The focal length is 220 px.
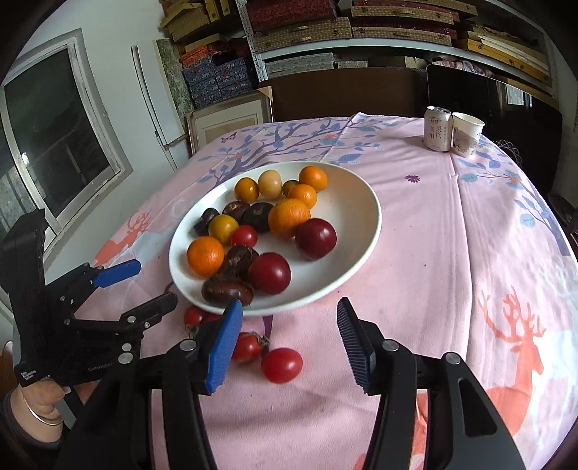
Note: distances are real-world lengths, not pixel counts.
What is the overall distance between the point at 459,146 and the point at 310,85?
3.189 ft

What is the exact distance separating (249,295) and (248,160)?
14.68 inches

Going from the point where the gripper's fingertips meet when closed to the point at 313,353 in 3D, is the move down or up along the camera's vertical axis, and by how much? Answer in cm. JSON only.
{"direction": "down", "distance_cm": 5.1}

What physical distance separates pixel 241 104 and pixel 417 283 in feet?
4.425

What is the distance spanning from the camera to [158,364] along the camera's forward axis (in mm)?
67

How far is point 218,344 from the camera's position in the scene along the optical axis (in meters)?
0.079

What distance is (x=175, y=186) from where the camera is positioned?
0.461m

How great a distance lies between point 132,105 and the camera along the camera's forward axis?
0.903 meters

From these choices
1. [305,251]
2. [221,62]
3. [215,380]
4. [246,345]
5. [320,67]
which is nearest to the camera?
[215,380]

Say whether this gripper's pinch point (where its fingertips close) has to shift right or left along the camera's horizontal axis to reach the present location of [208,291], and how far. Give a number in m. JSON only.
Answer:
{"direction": "left", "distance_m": 0.071}

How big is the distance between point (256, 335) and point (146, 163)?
4.755 ft

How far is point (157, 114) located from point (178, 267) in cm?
145.7

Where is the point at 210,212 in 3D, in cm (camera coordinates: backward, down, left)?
(-27.2, -4.5, 10.4)

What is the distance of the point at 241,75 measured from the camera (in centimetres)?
108.9

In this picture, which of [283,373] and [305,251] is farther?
[305,251]

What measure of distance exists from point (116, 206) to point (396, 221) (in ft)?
4.527

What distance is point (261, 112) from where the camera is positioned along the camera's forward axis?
1.114 meters

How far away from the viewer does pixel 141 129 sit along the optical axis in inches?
40.56

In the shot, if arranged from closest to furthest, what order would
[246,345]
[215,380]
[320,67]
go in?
1. [215,380]
2. [246,345]
3. [320,67]

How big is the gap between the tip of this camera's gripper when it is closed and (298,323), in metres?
0.067

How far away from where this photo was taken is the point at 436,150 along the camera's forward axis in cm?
36.0

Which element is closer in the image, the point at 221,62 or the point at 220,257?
the point at 220,257

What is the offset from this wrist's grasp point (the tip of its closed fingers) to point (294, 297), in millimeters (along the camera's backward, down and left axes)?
(-62, 8, -2)

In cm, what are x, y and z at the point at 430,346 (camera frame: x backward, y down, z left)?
(-14.4, 8.3, -11.5)

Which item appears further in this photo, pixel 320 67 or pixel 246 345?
pixel 320 67

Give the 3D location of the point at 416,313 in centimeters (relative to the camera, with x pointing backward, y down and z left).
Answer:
(-16.9, 5.9, -11.1)

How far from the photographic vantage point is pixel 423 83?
0.740m
